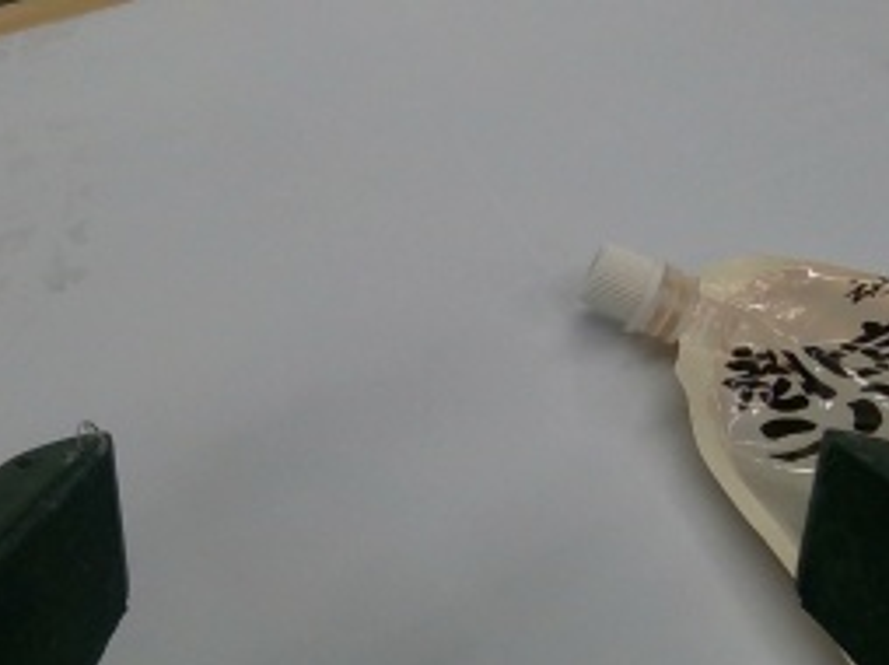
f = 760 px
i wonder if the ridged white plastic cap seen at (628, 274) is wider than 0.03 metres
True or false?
false
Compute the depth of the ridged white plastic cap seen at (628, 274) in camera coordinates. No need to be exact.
19 centimetres
